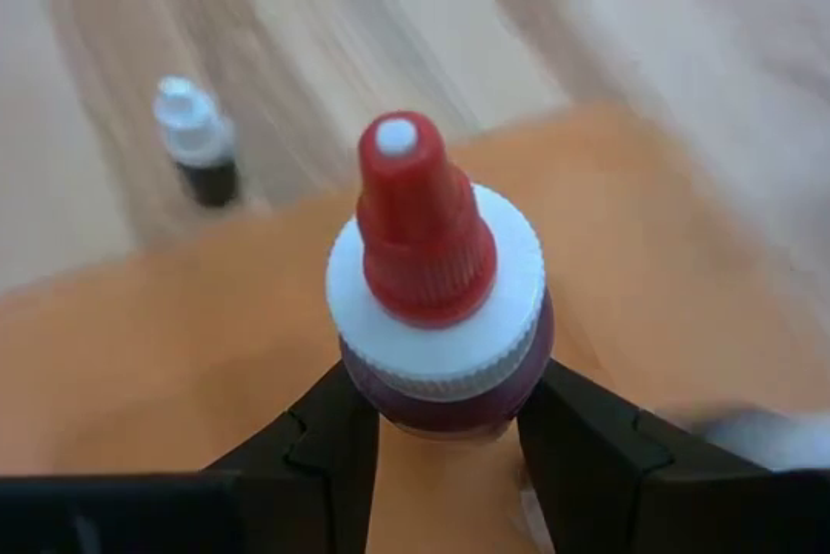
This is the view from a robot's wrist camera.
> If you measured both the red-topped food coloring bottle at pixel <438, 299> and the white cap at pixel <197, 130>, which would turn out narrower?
white cap
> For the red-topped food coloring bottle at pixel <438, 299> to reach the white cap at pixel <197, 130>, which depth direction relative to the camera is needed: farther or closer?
farther
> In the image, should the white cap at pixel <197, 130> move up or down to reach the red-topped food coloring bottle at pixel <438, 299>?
down
